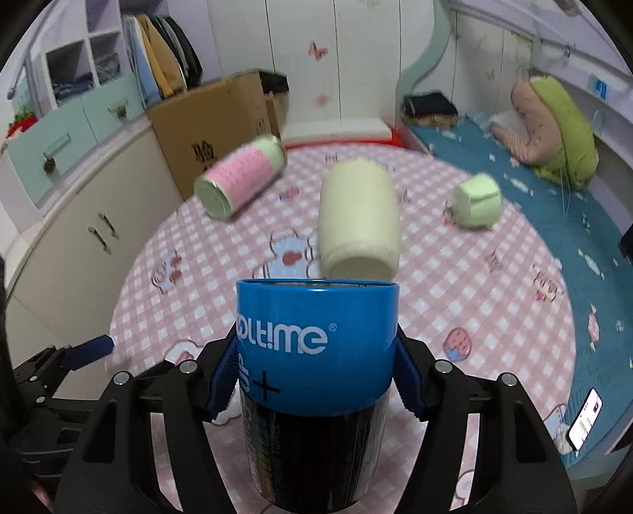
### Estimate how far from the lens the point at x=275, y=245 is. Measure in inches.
Approximately 10.7 in

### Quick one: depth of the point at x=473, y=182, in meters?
Approximately 0.231 m

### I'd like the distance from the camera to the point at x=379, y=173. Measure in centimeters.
Approximately 21.5 cm

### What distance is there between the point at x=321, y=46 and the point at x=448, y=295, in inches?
Approximately 62.1 in

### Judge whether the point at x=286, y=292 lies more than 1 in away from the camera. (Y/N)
Y

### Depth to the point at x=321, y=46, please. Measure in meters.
Approximately 1.074 m

